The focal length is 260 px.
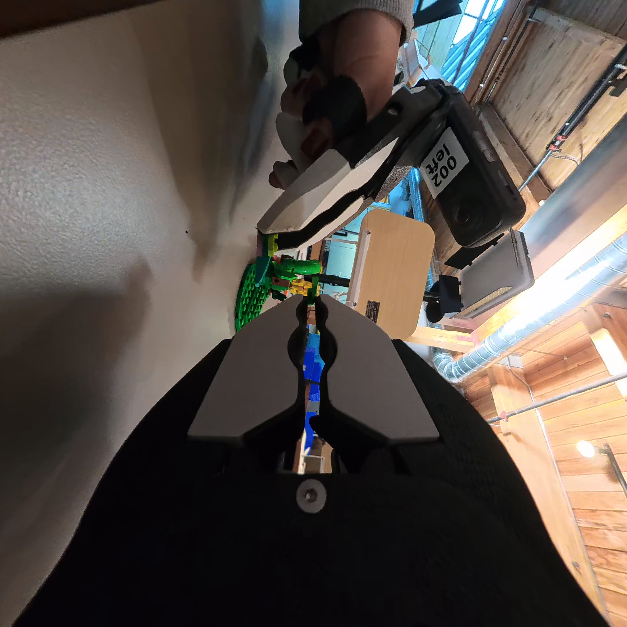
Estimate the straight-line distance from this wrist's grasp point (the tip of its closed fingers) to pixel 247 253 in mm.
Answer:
87

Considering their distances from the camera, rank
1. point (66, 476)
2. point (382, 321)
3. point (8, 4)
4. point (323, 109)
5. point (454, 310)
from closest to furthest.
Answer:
1. point (8, 4)
2. point (66, 476)
3. point (323, 109)
4. point (382, 321)
5. point (454, 310)

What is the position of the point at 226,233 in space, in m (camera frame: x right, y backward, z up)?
(-0.051, -0.155, 0.047)

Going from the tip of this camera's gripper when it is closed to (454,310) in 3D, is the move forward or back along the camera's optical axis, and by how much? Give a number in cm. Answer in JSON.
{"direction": "forward", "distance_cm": 85.4}

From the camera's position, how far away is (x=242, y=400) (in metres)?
0.07

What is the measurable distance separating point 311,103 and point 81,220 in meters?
0.13

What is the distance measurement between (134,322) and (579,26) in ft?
17.97

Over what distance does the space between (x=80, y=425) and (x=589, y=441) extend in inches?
141.80

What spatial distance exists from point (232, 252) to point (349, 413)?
0.446ft

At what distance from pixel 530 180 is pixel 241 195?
13.638ft

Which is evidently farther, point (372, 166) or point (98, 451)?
point (372, 166)

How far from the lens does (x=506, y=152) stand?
3.88 m

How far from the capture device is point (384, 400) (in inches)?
2.87

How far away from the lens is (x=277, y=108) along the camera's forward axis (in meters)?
0.21

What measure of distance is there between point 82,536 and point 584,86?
5.23m

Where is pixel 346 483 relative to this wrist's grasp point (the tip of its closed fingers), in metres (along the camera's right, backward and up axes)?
(0.007, 0.093, -0.041)

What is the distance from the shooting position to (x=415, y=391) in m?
0.08

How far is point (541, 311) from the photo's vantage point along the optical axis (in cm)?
216.7

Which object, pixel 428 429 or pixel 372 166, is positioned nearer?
pixel 428 429

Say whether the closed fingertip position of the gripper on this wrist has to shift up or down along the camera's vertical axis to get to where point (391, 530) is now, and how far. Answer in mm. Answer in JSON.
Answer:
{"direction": "down", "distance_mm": 45}

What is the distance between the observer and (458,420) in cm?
6.8

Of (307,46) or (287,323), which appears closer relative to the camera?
(287,323)

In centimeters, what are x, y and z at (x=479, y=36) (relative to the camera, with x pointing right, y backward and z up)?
(302.4, -479.1, 504.7)

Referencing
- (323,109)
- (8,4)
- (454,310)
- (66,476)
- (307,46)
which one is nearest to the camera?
(8,4)

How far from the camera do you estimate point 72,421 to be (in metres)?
0.07

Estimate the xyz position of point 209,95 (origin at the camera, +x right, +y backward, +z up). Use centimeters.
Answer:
(-4.3, -10.7, 8.9)

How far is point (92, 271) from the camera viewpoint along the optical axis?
6.8 centimetres
